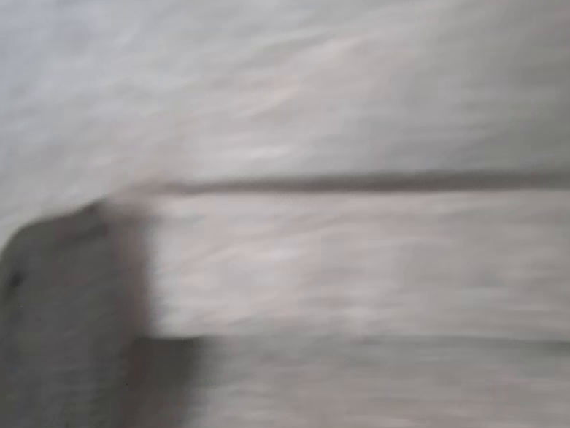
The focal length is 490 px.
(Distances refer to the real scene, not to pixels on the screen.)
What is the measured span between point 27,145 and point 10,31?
0.021m

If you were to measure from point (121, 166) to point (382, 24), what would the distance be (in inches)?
2.16

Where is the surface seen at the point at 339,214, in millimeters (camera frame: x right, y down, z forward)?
(9, 1, 85)

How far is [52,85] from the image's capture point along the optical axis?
0.348ft

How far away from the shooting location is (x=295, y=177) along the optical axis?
0.091 m

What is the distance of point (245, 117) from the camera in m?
0.096

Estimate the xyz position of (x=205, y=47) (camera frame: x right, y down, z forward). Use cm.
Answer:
(-1.5, -2.8, 10.1)

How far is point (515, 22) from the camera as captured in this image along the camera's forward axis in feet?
0.311

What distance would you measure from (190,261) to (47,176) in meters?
0.039

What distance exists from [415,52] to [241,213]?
0.139ft

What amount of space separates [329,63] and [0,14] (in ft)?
0.225

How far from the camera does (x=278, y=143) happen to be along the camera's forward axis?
9.3 cm

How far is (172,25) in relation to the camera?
0.103 m

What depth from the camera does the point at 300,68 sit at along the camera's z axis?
9.7 centimetres

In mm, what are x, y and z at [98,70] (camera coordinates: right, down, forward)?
(-36, -25, 104)

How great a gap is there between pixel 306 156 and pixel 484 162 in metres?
0.032

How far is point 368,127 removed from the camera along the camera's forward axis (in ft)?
0.302

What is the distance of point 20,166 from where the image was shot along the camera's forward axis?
107 mm
